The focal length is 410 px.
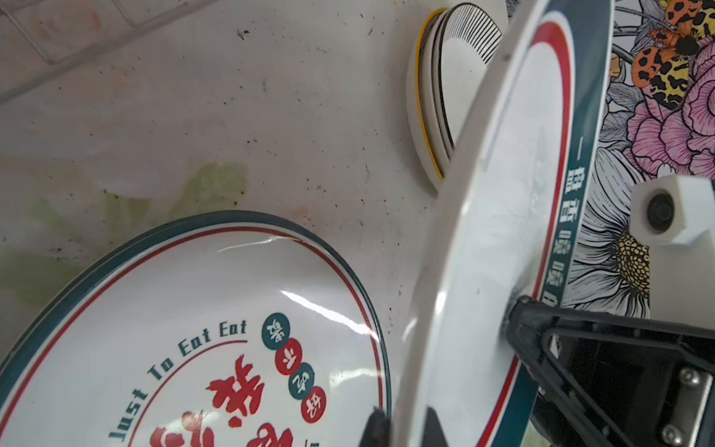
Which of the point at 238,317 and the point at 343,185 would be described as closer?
the point at 238,317

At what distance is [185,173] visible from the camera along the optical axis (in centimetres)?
22.6

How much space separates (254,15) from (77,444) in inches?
8.90

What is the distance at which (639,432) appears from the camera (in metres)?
0.149

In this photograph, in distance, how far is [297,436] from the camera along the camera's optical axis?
0.785 feet

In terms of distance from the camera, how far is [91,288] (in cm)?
16.6

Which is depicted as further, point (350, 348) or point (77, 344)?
point (350, 348)

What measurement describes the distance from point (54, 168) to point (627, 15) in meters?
0.696

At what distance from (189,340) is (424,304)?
16.4 centimetres

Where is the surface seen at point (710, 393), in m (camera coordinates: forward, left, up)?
(0.139, -0.127, -0.057)

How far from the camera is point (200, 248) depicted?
0.658 ft

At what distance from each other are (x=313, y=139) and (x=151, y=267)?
0.140 metres

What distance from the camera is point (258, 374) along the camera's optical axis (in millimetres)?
227

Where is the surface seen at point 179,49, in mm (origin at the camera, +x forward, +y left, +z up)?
(231, 94, 88)

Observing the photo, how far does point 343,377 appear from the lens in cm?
26.3

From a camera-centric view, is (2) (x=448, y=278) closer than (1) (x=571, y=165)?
Yes

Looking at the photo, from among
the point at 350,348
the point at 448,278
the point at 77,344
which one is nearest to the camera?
the point at 448,278

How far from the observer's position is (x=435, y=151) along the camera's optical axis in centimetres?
33.5

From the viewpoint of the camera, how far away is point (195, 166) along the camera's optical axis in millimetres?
230

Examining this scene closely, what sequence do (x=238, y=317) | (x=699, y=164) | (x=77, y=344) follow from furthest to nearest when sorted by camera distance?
(x=699, y=164)
(x=238, y=317)
(x=77, y=344)

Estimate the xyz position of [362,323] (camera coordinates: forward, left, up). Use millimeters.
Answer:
(267, -5, -58)

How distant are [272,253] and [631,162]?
576 millimetres

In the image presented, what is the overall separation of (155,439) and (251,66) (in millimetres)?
192
